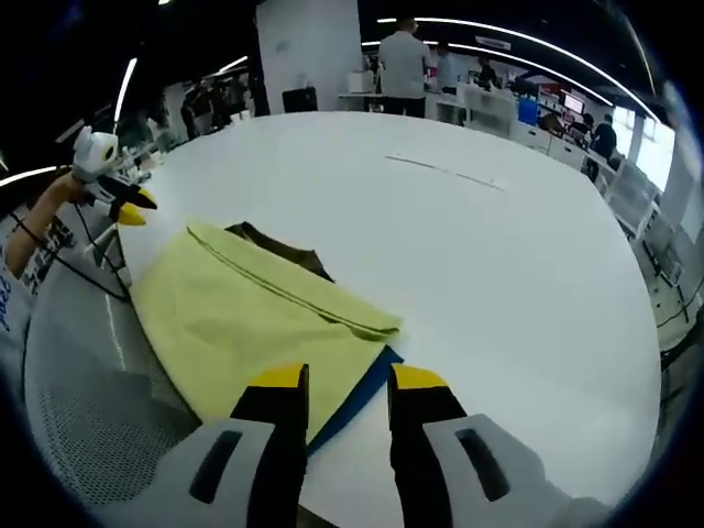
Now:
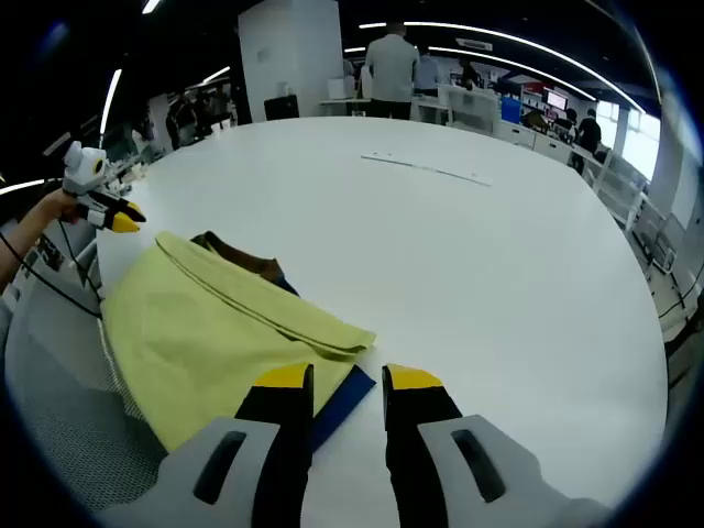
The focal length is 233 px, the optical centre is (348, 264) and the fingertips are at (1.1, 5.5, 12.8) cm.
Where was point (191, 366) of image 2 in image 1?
[231, 346]
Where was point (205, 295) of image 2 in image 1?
[243, 281]
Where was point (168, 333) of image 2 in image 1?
[206, 316]
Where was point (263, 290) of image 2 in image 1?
[303, 278]
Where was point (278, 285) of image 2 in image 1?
[317, 274]
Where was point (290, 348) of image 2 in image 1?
[330, 329]
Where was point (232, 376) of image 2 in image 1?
[272, 355]
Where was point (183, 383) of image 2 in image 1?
[222, 362]
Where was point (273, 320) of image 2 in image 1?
[314, 304]
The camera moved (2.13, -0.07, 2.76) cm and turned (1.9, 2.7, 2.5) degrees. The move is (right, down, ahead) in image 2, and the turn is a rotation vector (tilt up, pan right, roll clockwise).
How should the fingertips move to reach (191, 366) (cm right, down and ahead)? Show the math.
Same point in image 1: (231, 346)
Lens distortion: too large to triangulate
Estimated depth ~ 14.9 cm
Right of the camera ~ -13.1 cm
Down from the camera ~ 8.6 cm
From the fingertips = (right, down, depth) - fingertips = (-13.1, 8.6, 14.9) - (1.1, 5.5, 12.8) = (-14.2, 3.1, 2.1) cm
Would the fingertips close on that exact spot? no
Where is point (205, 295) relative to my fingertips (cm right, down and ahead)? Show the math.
Same point in image 1: (243, 281)
Lens distortion: too large to triangulate
Estimated depth ~ 21.0 cm
Right of the camera ~ -15.1 cm
Down from the camera ~ 3.2 cm
From the fingertips = (right, down, depth) - fingertips = (-15.1, 3.2, 21.0) - (1.1, 5.5, 12.8) = (-16.2, -2.3, 8.2) cm
Would the fingertips close on that exact spot? no
